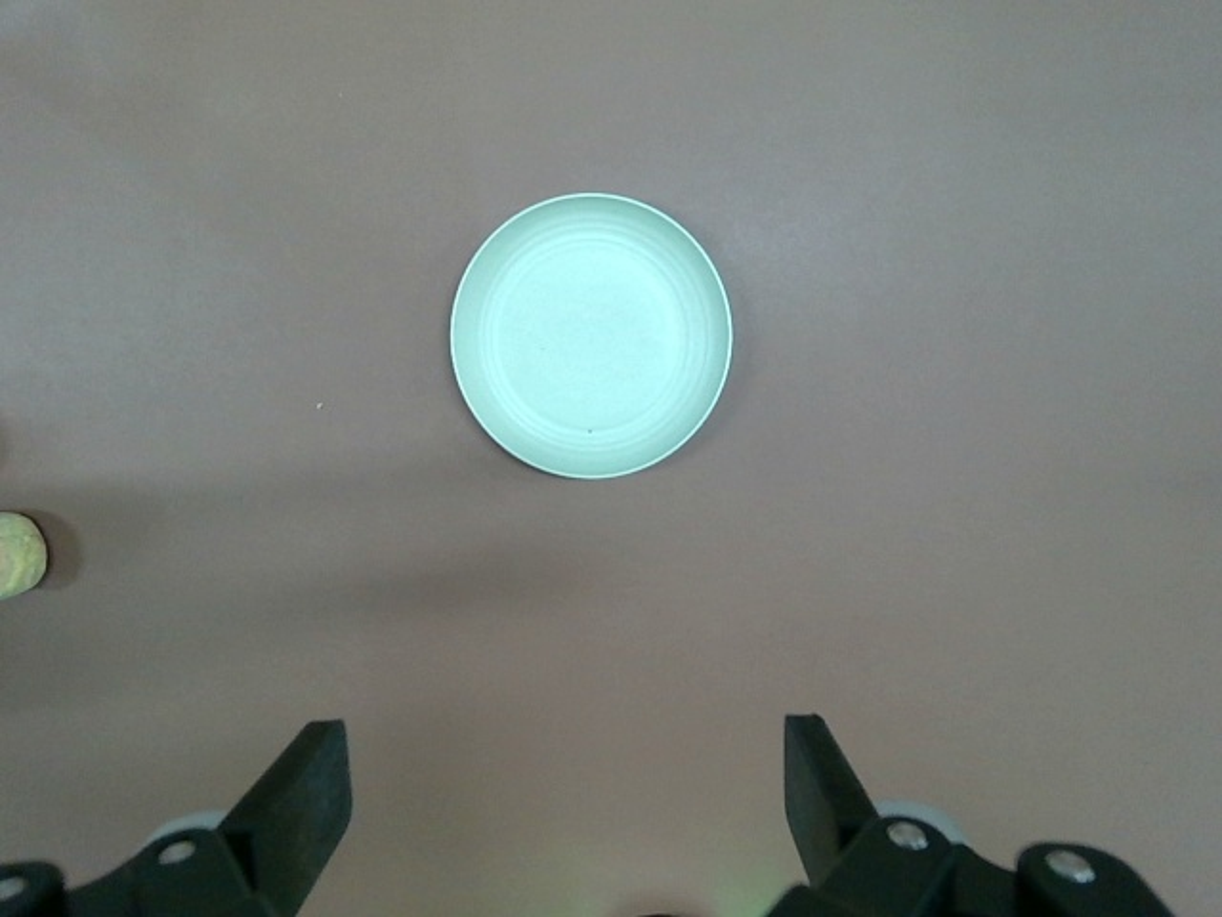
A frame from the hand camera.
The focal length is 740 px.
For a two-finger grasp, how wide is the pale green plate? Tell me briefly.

Close to 22.6 cm.

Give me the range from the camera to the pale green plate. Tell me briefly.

It's roughly 60.6 cm from the lens.

